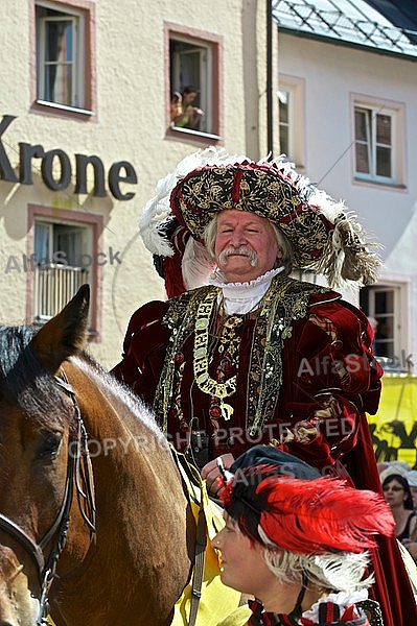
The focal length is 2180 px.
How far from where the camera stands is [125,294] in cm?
2712

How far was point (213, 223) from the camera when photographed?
8.30 m

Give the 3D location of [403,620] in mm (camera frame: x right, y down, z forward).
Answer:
(692, 1090, 7722)

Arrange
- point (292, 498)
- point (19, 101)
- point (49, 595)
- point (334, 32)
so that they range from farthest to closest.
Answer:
1. point (334, 32)
2. point (19, 101)
3. point (49, 595)
4. point (292, 498)

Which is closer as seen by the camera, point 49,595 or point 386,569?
point 49,595

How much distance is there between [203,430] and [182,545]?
1068 mm

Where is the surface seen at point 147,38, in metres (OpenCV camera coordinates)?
(-0.78, -3.54, 28.03)

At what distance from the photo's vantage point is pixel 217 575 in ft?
22.2

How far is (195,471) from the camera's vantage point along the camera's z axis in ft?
23.3

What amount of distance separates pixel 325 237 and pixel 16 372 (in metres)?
2.58

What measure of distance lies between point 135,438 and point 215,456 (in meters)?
1.04

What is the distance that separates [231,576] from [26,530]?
71cm

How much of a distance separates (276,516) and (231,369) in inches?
112

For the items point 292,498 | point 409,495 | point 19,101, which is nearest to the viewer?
point 292,498

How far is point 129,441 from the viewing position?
651 centimetres

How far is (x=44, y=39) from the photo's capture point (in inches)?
1066

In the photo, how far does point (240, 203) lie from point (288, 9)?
2462 cm

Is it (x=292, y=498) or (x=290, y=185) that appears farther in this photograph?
(x=290, y=185)

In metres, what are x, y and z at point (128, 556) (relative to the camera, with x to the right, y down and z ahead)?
(-0.24, 0.72, 6.43)

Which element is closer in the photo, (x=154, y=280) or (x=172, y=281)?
(x=172, y=281)

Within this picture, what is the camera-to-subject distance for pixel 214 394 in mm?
7815

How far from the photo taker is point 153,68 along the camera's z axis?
92.4ft

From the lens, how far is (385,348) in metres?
35.2
